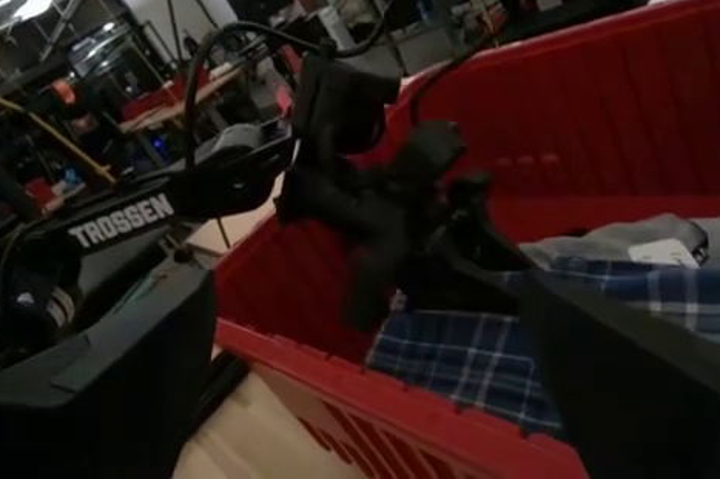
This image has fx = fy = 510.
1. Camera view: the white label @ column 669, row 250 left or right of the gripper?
right
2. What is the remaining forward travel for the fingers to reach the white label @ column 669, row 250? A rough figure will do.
24 cm
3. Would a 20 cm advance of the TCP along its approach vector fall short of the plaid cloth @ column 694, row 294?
no
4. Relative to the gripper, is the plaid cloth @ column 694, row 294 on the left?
no
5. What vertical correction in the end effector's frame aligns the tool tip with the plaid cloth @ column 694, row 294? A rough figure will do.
9 cm down
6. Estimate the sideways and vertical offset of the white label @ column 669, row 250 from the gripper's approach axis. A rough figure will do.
24 cm right, 10 cm down
